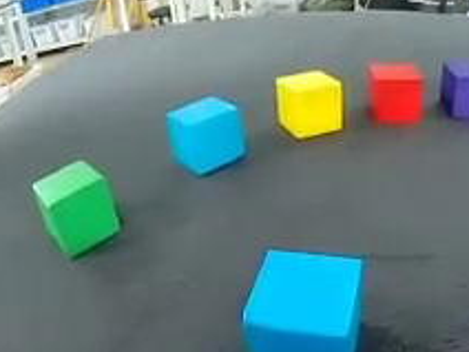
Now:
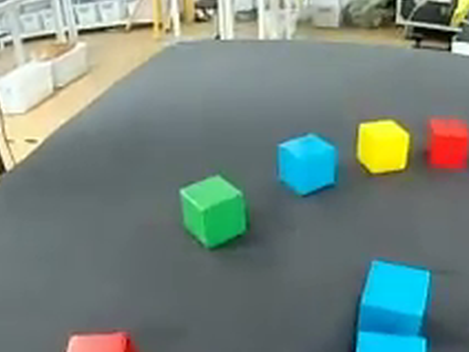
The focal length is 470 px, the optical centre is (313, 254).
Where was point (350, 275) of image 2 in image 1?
[255, 274]
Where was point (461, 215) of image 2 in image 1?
[418, 177]
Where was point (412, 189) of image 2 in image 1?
[351, 154]
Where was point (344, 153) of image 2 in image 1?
[257, 117]
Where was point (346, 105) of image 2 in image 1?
[273, 70]
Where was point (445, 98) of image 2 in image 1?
[395, 52]
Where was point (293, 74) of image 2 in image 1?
[217, 48]
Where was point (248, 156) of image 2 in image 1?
[146, 138]
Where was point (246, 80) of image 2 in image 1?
[163, 61]
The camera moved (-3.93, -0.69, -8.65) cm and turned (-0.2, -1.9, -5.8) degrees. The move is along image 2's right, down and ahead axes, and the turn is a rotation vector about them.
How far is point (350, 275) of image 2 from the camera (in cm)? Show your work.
Match in image 1: (255, 274)
Lens distortion: small
With the camera's turn undone = (255, 274) rotated by (0.2, 1.9, 5.8) degrees = (269, 267)
Disparity in x = 269 - 350 = -81 px
Pixels from centre = 269 - 313 = -44 px
Depth = (focal length * move right - pixels from centre * move ahead) / disparity = (470 * (-3.93) - (-44) * (-8.65)) / (-81) = (-1847.1 - 380.6) / (-81) = -2227.7 / (-81) = 27.5 cm
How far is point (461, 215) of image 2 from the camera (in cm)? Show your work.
Match in image 1: (418, 177)
Lens distortion: too large to triangulate
Estimated depth: about 32.0 cm
